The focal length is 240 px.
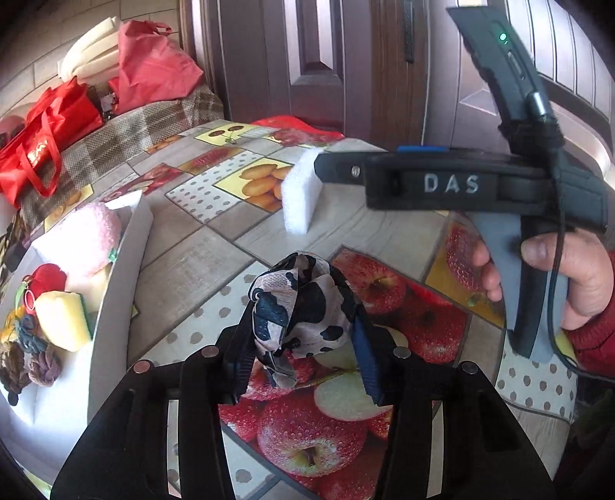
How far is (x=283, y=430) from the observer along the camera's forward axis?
10.1 cm

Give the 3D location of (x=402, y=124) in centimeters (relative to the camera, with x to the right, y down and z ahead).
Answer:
(19.9, -25.9, 40.3)

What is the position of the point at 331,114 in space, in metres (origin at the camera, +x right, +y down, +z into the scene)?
(0.083, -0.428, 0.645)

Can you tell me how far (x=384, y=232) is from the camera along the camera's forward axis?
0.209 metres

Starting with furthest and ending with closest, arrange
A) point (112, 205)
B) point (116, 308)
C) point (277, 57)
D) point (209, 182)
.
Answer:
point (277, 57), point (209, 182), point (112, 205), point (116, 308)

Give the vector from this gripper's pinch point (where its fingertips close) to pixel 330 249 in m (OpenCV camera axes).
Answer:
(0.022, -0.037, 0.069)

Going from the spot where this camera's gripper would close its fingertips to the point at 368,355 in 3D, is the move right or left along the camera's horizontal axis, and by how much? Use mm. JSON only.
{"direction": "right", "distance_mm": 24}

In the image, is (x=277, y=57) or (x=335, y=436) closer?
(x=335, y=436)

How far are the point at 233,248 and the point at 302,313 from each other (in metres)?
0.130

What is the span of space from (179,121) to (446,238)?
0.724m

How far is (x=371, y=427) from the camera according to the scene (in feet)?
0.324

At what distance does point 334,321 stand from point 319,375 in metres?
0.045

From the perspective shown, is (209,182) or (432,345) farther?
(209,182)

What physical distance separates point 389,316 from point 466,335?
61mm

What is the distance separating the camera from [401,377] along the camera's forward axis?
0.219 feet

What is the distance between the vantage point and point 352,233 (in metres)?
0.212

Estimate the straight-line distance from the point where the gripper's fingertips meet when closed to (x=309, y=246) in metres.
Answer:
0.083

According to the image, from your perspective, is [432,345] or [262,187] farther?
[262,187]

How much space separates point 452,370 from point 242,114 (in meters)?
0.882

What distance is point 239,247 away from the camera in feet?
0.681

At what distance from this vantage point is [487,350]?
118 mm

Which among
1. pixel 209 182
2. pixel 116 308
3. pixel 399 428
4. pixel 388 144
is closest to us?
pixel 399 428

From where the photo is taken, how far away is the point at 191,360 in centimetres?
7.1

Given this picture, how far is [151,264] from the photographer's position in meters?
0.196

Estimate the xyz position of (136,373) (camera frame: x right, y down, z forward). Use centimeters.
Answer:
(-6.0, 4.3, 6.0)

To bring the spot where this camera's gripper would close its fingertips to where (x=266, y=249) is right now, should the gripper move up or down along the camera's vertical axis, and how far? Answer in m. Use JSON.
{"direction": "up", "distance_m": 0.037}

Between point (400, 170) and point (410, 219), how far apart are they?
16.7 centimetres
